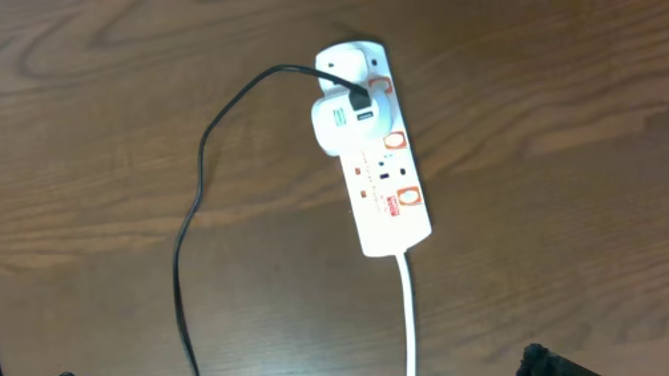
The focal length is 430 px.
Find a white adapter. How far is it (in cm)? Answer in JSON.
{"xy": [361, 134], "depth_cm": 37.5}
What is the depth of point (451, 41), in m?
0.42
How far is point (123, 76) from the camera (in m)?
0.49
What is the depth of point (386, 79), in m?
0.41
